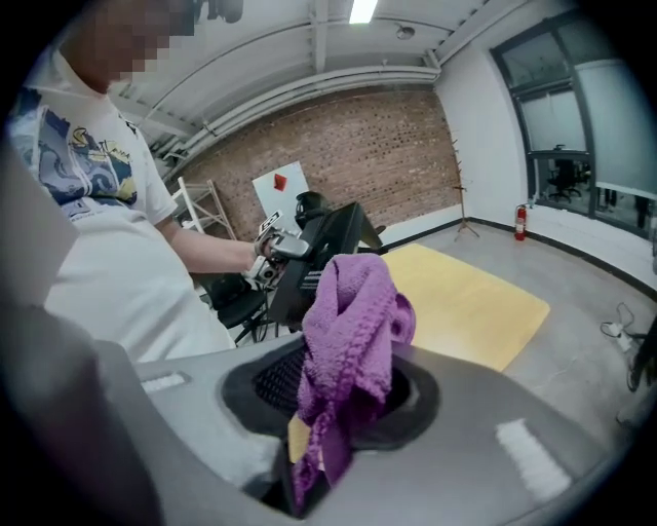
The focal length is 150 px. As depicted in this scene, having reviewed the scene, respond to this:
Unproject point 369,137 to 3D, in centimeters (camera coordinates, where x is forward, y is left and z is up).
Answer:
(174.7, -47.3, 164.6)

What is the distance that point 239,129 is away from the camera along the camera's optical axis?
1.54 meters

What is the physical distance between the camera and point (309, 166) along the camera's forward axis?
1.83 m

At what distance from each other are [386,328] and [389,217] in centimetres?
233.1

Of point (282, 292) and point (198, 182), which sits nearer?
point (282, 292)

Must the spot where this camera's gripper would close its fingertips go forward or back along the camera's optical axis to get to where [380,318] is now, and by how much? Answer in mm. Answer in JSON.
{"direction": "back", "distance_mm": 37}

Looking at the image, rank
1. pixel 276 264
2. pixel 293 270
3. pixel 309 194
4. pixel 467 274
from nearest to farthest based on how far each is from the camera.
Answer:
pixel 293 270
pixel 276 264
pixel 467 274
pixel 309 194

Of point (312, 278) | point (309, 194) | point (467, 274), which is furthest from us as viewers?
point (309, 194)

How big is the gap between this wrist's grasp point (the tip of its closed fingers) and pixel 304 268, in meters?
0.12

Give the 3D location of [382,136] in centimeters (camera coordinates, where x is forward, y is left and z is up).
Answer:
(174.8, -66.4, 169.0)

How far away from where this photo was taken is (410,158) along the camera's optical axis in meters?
1.88

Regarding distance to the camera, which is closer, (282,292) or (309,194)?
(282,292)

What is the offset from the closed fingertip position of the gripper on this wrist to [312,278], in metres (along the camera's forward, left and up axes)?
(0.090, 0.020, 0.029)

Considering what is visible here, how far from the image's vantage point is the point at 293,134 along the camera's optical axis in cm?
165.3

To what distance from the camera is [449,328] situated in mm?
271

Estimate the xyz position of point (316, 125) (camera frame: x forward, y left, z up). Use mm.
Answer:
(1644, 219, 1733)

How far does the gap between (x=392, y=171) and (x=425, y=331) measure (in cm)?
223.9

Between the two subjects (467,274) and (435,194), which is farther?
(435,194)

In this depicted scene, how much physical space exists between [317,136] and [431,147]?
5.514 ft

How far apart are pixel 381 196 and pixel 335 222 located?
2.11m

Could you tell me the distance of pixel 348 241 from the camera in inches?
7.58

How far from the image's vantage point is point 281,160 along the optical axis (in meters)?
1.76

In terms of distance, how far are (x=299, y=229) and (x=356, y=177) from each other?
110.8 centimetres

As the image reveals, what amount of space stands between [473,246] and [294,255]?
7.382ft

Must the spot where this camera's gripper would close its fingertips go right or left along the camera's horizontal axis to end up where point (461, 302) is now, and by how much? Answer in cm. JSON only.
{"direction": "right", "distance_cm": 31.8}

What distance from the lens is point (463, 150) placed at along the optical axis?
1674 millimetres

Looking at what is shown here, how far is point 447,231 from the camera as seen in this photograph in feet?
7.01
